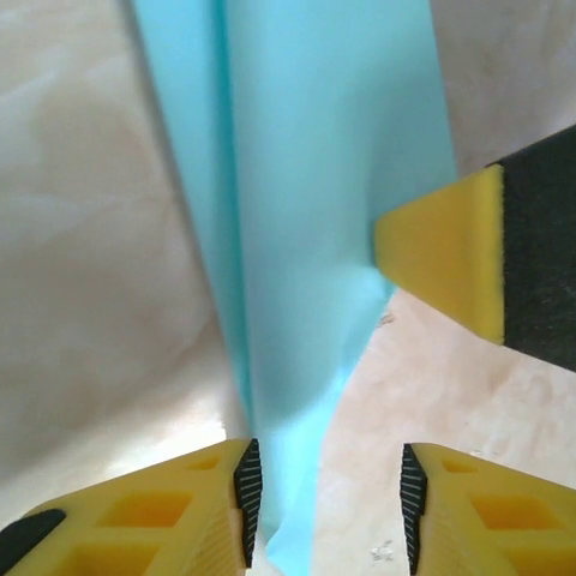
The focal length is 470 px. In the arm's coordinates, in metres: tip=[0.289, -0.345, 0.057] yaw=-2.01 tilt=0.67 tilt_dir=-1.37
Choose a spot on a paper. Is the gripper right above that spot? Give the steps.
Paper: pixel (305, 114)
Where the gripper would land: (262, 415)
Gap right in the image ≈ 0.007 m
Gap up in the image ≈ 0.075 m
Image right, in the arm's axes = (cos(yaw), sin(yaw)) = (cos(-2.01), sin(-2.01)) = (-0.425, -0.905)
Image up, in the arm's axes = (-sin(yaw), cos(yaw)) = (0.905, -0.425)
Move = gap right × image right + gap up × image up = 0.007 × (-0.425, -0.905) + 0.075 × (0.905, -0.425) = (0.065, -0.038) m
New position = tip + move = (0.289, -0.345) + (0.065, -0.038) = (0.354, -0.383) m
Length of the move = √(0.065² + (-0.038)²) = 0.075 m
Lined up (within 0.02 m)? 0.075 ≥ 0.02, so no
